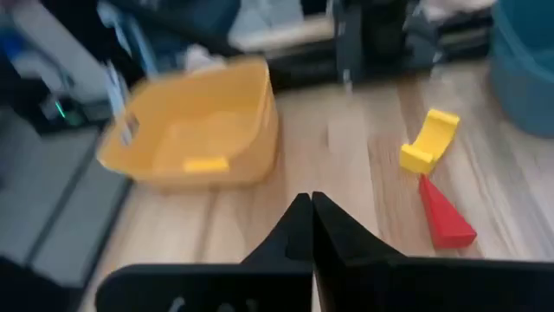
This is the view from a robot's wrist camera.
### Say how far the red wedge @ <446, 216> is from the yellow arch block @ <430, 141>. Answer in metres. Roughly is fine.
around 0.08 m

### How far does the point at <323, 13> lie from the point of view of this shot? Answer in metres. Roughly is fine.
around 0.75 m

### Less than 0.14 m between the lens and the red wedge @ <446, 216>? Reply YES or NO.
NO

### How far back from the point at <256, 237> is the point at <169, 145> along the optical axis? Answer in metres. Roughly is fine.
around 0.12 m

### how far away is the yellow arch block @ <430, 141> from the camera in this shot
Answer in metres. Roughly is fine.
around 0.27 m

